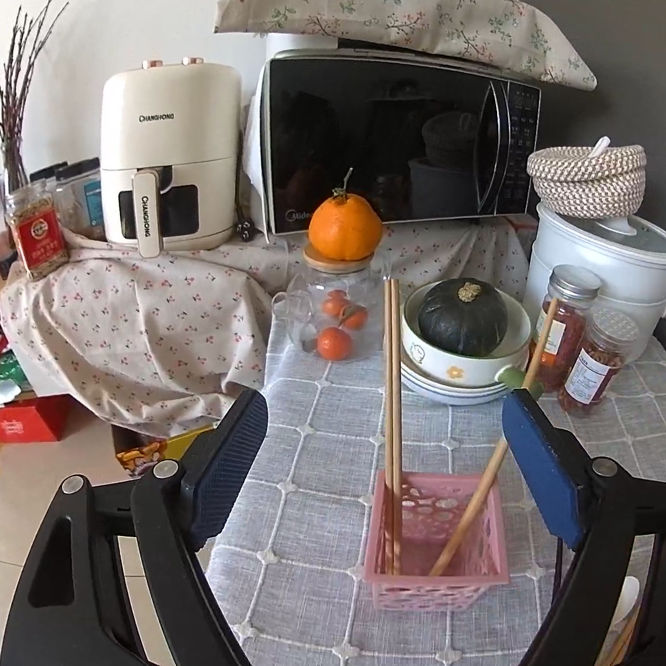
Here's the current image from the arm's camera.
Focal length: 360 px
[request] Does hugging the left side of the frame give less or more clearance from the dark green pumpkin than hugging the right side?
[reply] more
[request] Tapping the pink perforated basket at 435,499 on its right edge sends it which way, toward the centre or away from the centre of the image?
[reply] toward the centre
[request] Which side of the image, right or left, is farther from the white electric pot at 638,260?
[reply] left
